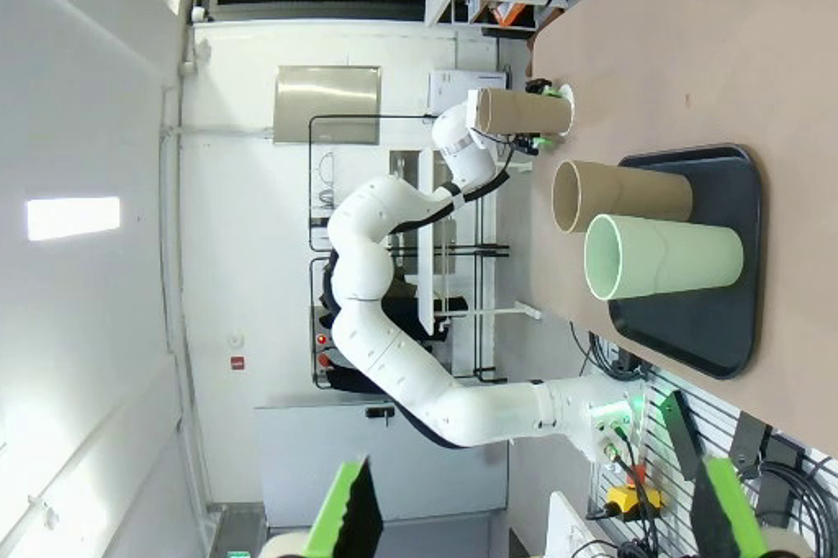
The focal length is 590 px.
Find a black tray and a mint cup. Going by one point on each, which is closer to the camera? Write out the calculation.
Black tray: pixel (698, 328), depth ≈ 69.4 cm
Mint cup: pixel (635, 256), depth ≈ 55.0 cm
Depths: 55.0 < 69.4
Closer: mint cup
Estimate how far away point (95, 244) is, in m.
2.71
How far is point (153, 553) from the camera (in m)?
3.08
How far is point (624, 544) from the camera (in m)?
1.07
